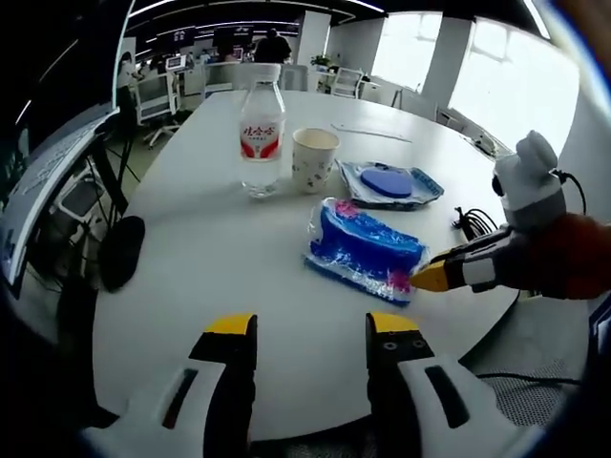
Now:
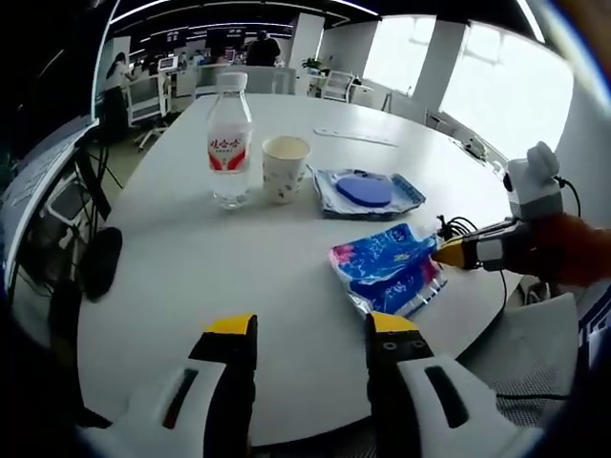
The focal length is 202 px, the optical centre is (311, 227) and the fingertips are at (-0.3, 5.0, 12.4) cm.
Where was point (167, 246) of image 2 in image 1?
[194, 235]
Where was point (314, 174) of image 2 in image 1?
[340, 165]
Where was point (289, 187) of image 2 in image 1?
[319, 177]
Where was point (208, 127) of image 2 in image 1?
[240, 116]
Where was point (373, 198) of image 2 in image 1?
[396, 190]
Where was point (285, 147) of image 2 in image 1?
[313, 138]
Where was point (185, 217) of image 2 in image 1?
[212, 206]
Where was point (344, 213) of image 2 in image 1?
[371, 202]
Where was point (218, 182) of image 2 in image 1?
[248, 171]
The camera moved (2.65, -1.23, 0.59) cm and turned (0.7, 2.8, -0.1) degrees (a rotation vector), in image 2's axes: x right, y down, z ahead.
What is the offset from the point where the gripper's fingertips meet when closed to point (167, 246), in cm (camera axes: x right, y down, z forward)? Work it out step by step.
Match in image 1: (194, 235)
Lens distortion: too large to triangulate
Estimated depth: about 20.0 cm
Right of the camera: about -17.6 cm
Down from the camera: about 2.3 cm
Offset = (right, down, depth) - fingertips = (-17.6, 2.3, 20.0) - (-0.3, 5.0, 12.4) = (-17.3, -2.7, 7.6) cm
Would closing now pinch that exact spot? no
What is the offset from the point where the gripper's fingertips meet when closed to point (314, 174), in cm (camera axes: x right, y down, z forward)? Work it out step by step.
Match in image 1: (340, 165)
Lens distortion: too large to triangulate
Estimated depth: about 31.8 cm
Right of the camera: about 0.4 cm
Down from the camera: about -8.6 cm
Offset = (right, down, depth) - fingertips = (0.4, -8.6, 31.8) - (-0.3, 5.0, 12.4) = (0.7, -13.6, 19.4) cm
Would closing now pinch that exact spot? no
